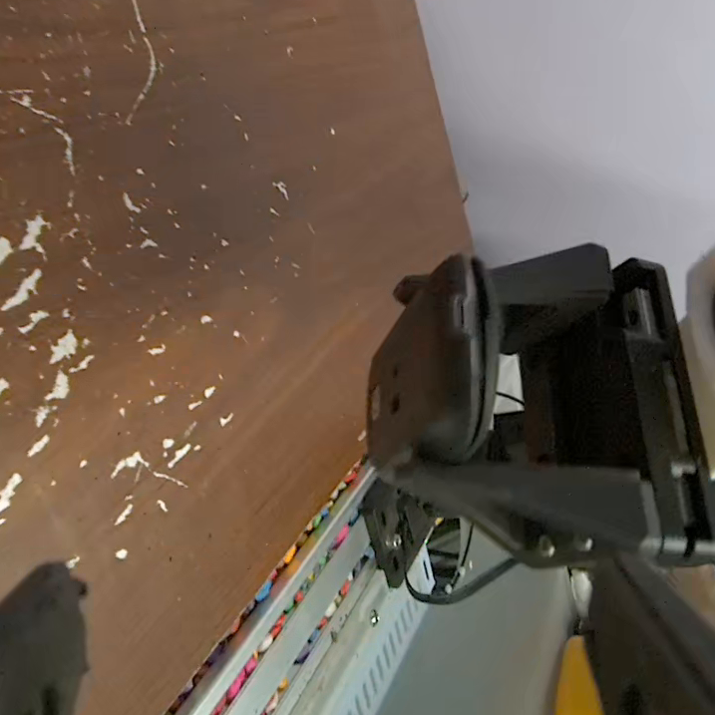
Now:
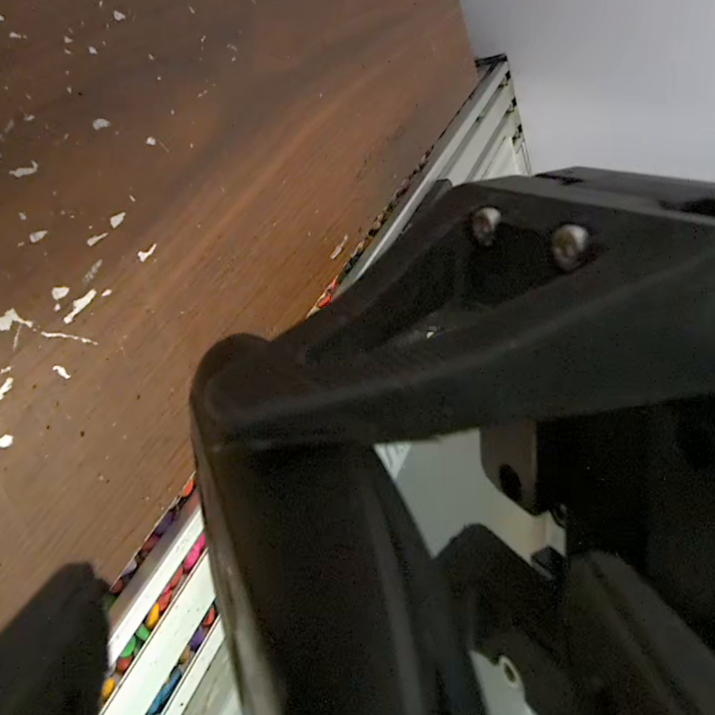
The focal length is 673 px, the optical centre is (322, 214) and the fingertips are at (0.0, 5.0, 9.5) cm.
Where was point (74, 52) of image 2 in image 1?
[195, 268]
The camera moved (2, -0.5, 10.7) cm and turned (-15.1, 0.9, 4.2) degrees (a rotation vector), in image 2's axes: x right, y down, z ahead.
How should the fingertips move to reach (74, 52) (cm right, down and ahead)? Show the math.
Match in image 1: (195, 268)
Lens distortion: small
With the camera's turn undone = (195, 268) rotated by (15.1, -0.9, -4.2) degrees = (180, 99)
Disparity in x = 180 − 74 = 106 px
Pixels from centre = 180 − 322 = -142 px
Depth = (focal length × move right − pixels from centre × move ahead) ÷ disparity = (673 × 2 − (-142) × 10.7) ÷ 106 = (1346 − (-1519.4)) ÷ 106 = 2865.4 ÷ 106 = 27.0 cm
Right of the camera ≈ -10.0 cm
Down from the camera ≈ -6.1 cm
Offset = (right, down, depth) − fingertips = (-10.0, -6.1, 27.0) − (0.0, 5.0, 9.5) = (-10.0, -11.1, 17.5) cm
Between the fingers? no
